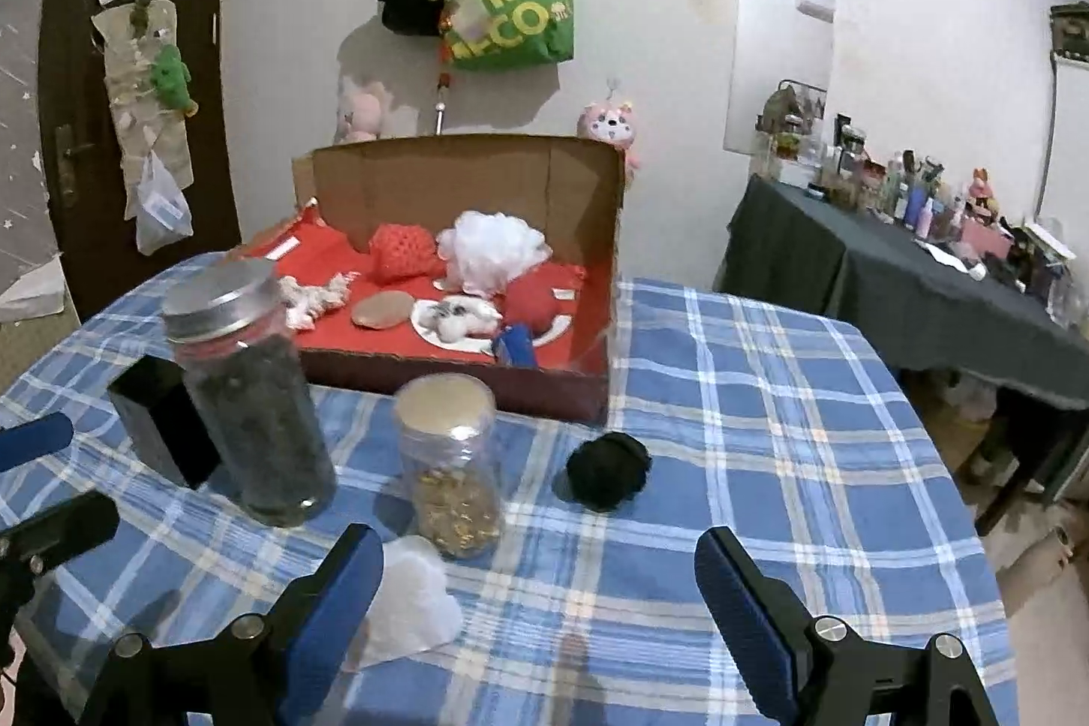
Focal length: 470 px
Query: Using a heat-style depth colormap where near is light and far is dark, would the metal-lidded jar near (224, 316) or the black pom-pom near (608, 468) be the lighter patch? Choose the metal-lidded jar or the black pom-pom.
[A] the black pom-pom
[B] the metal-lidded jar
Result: B
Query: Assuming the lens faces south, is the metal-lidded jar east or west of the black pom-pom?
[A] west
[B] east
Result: B
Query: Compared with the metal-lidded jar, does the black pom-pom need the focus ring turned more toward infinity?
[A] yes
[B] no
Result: A
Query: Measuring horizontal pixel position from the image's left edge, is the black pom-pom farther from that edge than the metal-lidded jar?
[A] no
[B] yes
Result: B
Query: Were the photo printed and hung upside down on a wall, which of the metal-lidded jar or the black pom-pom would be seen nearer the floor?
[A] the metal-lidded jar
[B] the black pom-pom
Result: A
